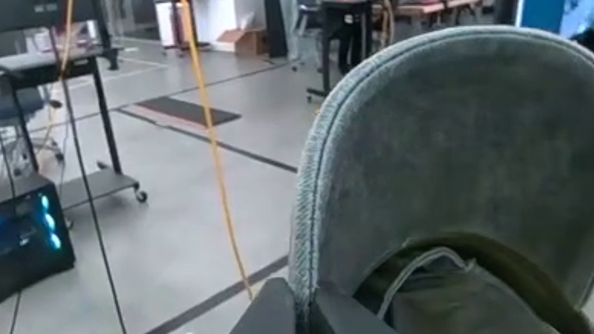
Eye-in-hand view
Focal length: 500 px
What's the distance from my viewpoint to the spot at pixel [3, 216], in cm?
It's 232.3 cm away.

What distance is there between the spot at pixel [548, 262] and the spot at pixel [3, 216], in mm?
2656 mm

